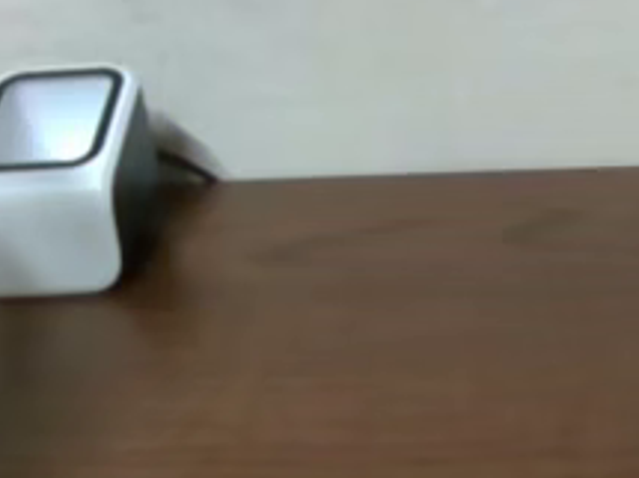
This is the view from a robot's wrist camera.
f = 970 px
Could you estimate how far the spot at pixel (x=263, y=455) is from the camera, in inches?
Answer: 15.2 in
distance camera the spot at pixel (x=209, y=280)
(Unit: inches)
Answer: 20.7 in
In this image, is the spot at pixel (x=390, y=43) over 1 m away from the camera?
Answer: no
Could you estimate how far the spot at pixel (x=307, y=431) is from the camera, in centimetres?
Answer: 39.6 cm
